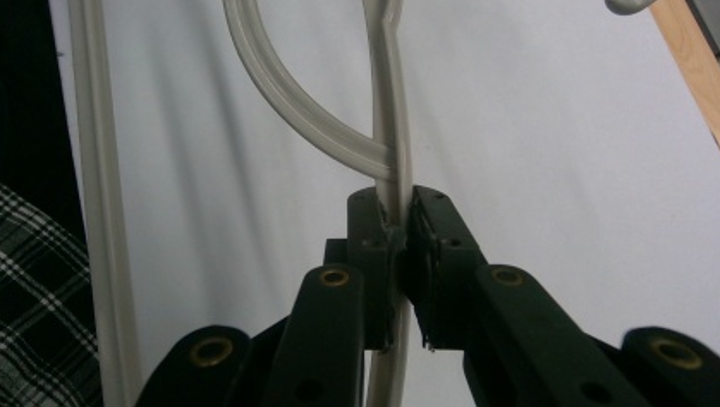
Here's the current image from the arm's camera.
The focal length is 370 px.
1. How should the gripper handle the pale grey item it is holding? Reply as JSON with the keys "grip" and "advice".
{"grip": "firm but gentle", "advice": "Keep hold of the straight part and move slowly so the thin pieces don't bend or catch on anything."}
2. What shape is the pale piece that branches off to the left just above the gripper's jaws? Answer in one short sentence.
It is a long, smooth curve, like an arc.
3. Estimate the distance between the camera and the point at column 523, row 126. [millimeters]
around 289 mm
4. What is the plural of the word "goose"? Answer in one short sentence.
The plural of "goose" is "geese".
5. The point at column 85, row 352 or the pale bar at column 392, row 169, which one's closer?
the pale bar at column 392, row 169
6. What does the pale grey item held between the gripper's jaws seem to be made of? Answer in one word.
Plastic
